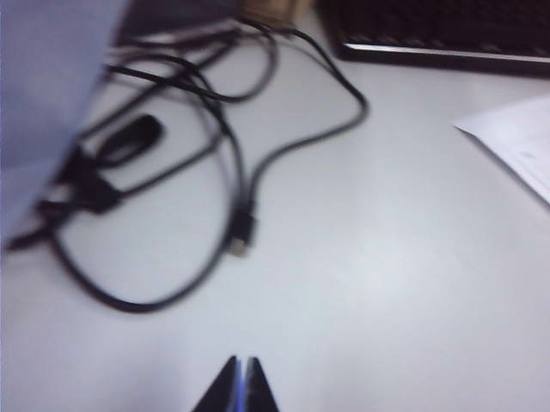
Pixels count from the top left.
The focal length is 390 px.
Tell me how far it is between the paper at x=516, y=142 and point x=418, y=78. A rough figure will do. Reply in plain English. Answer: Close to 4 inches.
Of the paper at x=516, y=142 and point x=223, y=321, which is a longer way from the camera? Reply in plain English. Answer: I'd go with the paper at x=516, y=142.
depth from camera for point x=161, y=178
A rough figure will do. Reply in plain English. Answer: I'd estimate 8 inches.
